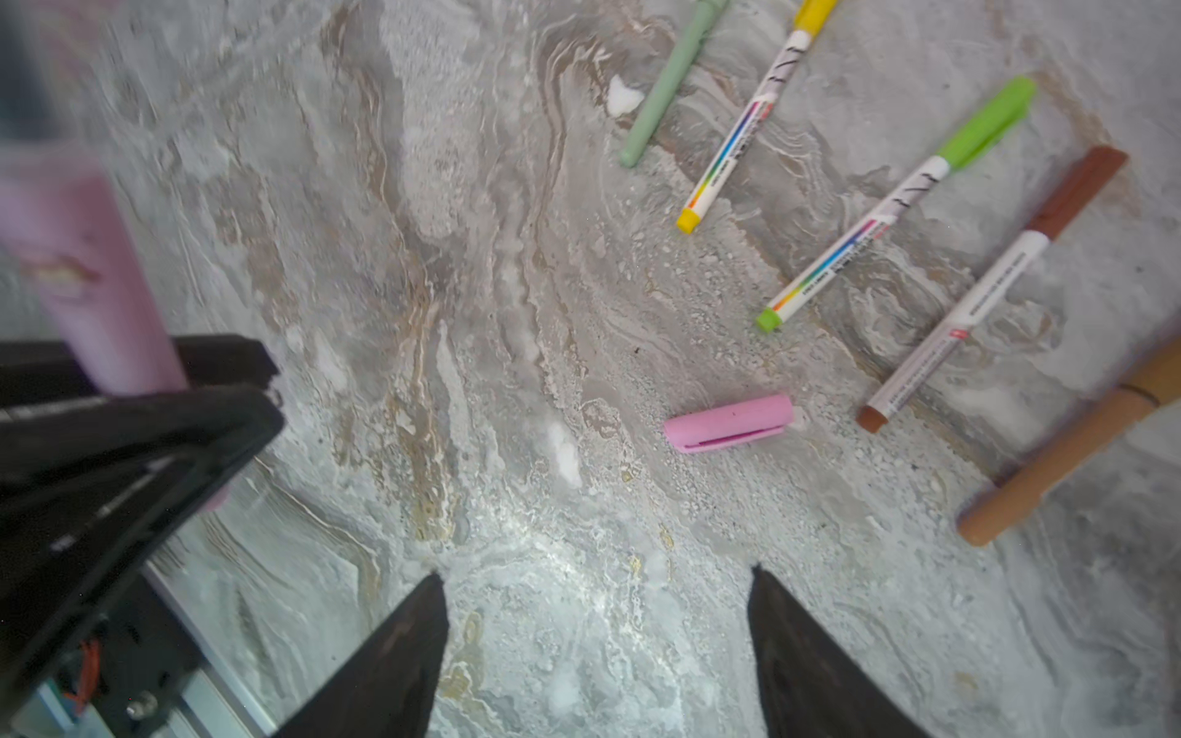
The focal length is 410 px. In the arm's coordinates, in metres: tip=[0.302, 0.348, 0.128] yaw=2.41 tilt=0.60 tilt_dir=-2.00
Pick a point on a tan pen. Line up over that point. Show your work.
Tan pen: pixel (1076, 441)
Where the gripper would land: (635, 491)
Error right in the picture ≈ 0.176 m
Error up in the picture ≈ 0.026 m
Picture right, in the arm's axes = (cos(yaw), sin(yaw)) = (cos(2.41), sin(2.41)) = (-0.744, 0.668)
Picture up, in the arm's axes = (-sin(yaw), cos(yaw)) = (-0.668, -0.744)
Move = error right × picture right + error up × picture up = 0.176 × (-0.744, 0.668) + 0.026 × (-0.668, -0.744) = (-0.148, 0.098) m
Target = tip + move = (0.302, 0.348) + (-0.148, 0.098) = (0.154, 0.446) m
Distance to move = √((-0.148)² + 0.098²) = 0.178 m
Lined up before moving (within 0.02 m)? 0.178 ≥ 0.02, so no
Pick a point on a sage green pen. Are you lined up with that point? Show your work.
Sage green pen: pixel (637, 136)
Where the gripper would land: (635, 491)
Error right in the picture ≈ 0.004 m
Error up in the picture ≈ 0.166 m
Picture right, in the arm's axes = (cos(yaw), sin(yaw)) = (cos(2.41), sin(2.41)) = (-0.744, 0.668)
Picture up, in the arm's axes = (-sin(yaw), cos(yaw)) = (-0.668, -0.744)
Move = error right × picture right + error up × picture up = 0.004 × (-0.744, 0.668) + 0.166 × (-0.668, -0.744) = (-0.114, -0.121) m
Target = tip + move = (0.302, 0.348) + (-0.114, -0.121) = (0.188, 0.227) m
Distance to move = √((-0.114)² + (-0.121)²) = 0.166 m
Lined up (within 0.02 m)? 0.166 ≥ 0.02, so no
